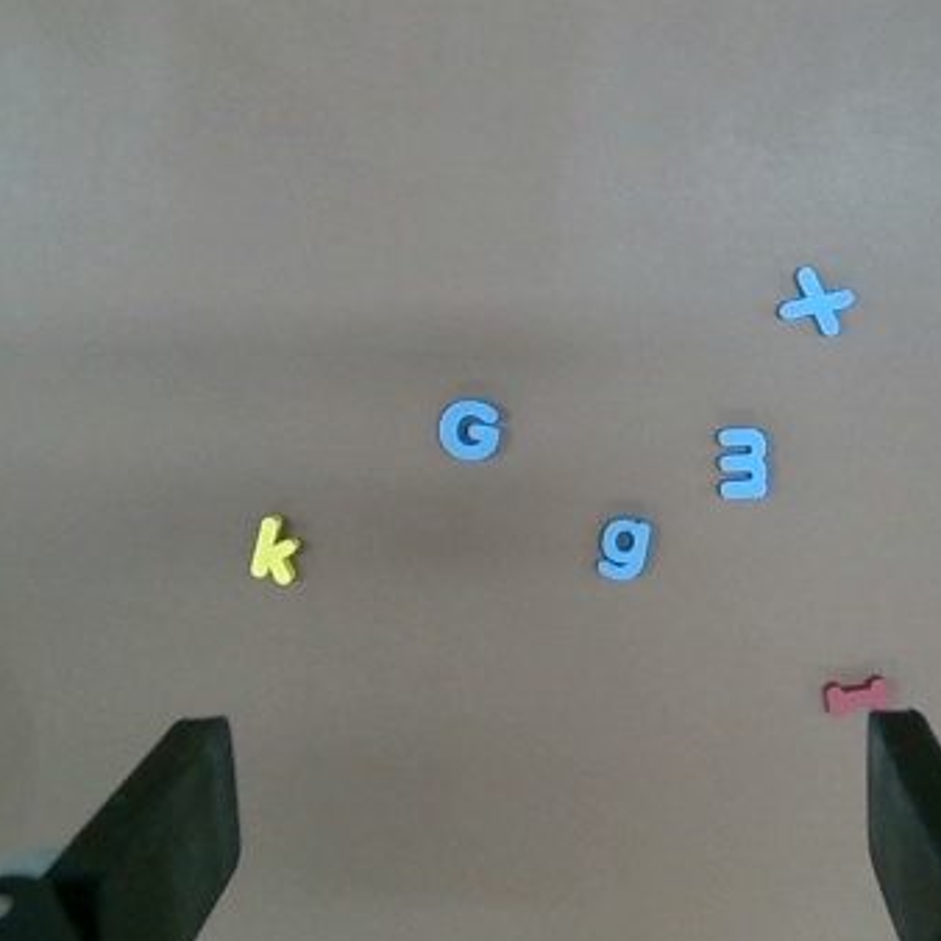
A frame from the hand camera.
Moving the blue cross-shaped letter at x=819, y=304 the least distance sideways to touch a side border, which border, left or right, would it touch?
A. left B. right
B
Because of the blue cross-shaped letter at x=819, y=304, which side of the frame is the risky lane, left or right?
A. right B. left
A
